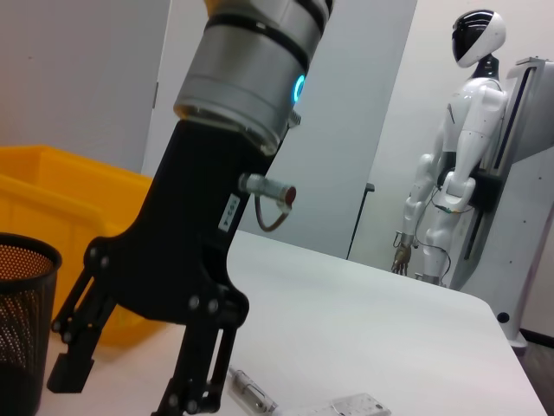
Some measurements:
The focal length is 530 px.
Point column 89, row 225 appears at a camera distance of 40.9 cm.
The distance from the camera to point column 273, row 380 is 45.3 cm.
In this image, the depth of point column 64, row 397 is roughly 37.2 cm.
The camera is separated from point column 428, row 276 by 188.5 cm.
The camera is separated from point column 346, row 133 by 92.7 cm.
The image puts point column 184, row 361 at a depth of 23.0 cm.
